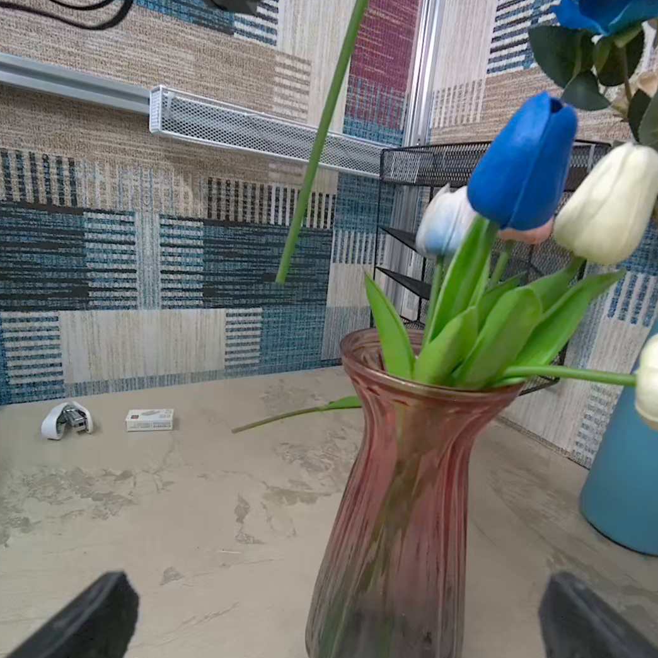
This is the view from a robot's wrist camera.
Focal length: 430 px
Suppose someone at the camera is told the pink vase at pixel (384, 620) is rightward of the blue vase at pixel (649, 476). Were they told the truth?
no
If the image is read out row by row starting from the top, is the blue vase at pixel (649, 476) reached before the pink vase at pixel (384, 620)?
yes
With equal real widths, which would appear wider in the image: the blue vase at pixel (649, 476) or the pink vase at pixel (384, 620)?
the pink vase
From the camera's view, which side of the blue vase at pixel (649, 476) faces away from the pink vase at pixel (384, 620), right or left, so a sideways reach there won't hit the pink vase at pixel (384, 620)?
right
